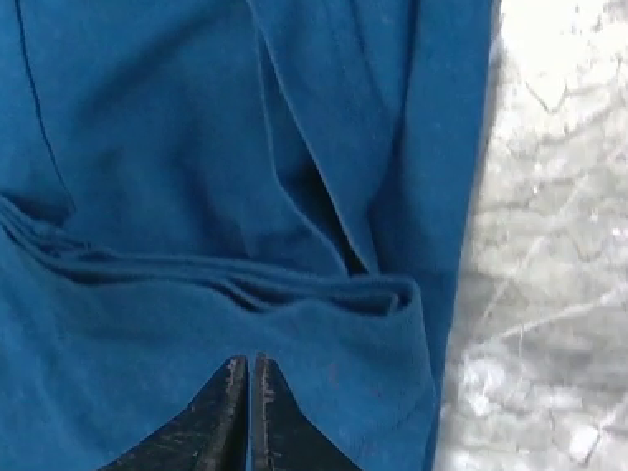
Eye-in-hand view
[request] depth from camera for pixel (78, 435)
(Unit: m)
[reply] 0.244 metres
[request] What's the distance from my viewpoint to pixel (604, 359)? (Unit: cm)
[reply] 16.9 centimetres
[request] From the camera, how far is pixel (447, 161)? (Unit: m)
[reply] 0.171 metres
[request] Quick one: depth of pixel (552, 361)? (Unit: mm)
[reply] 175 millimetres
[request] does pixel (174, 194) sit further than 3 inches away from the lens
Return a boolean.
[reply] true
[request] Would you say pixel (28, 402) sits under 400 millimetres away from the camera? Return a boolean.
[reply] true
